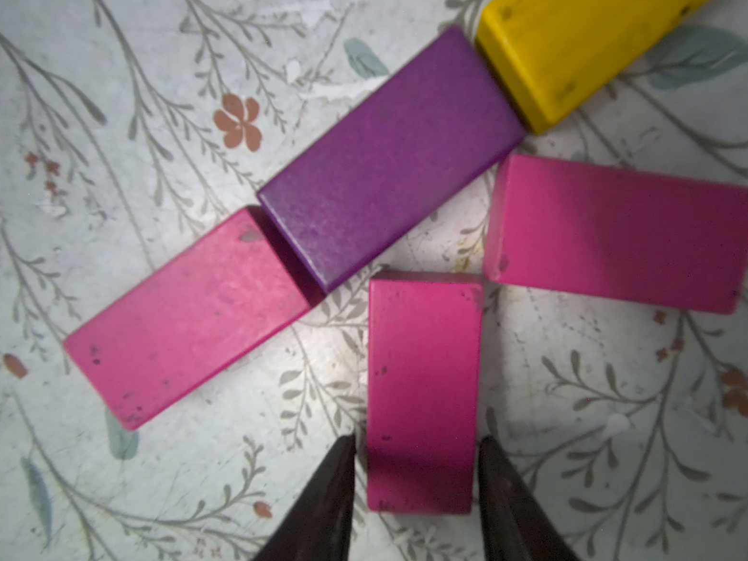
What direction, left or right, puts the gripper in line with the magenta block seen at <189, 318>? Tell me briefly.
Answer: I'm going with left.
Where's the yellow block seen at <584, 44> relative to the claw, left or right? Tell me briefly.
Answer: Pretty sure it's right.
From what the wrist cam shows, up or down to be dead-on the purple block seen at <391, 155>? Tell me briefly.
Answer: Up in the wrist-cam view.
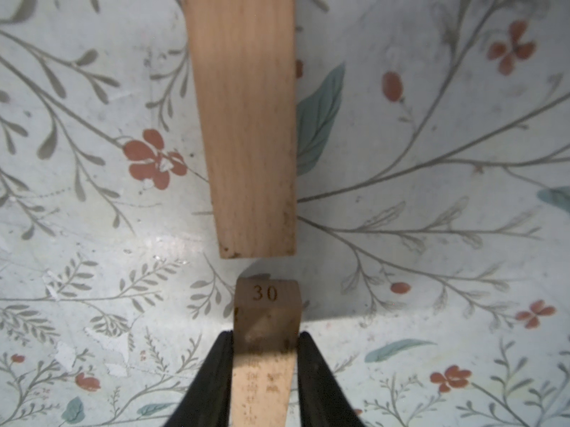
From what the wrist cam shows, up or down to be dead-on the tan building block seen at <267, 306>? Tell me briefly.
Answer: Up in the wrist-cam view.
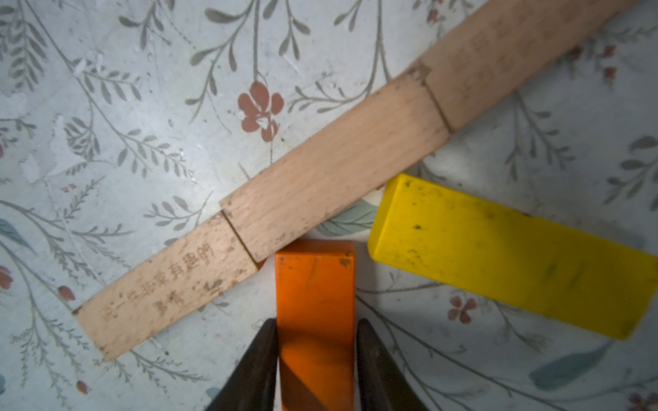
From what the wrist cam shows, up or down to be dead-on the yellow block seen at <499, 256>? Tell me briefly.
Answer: Up in the wrist-cam view.
